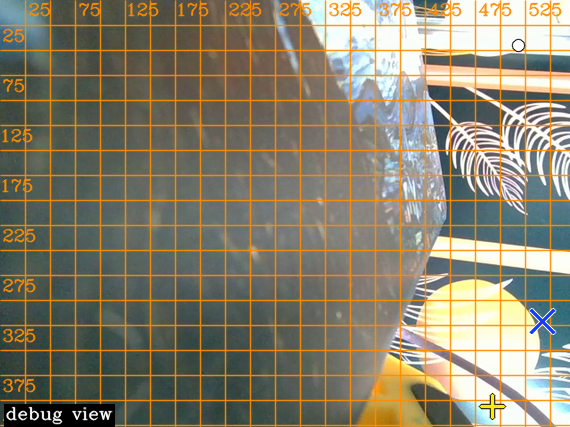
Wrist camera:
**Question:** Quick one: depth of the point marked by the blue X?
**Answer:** ~0.663m

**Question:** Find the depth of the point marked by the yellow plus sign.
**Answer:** ~0.666m

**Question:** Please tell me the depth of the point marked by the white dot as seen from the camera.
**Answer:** ~0.696m

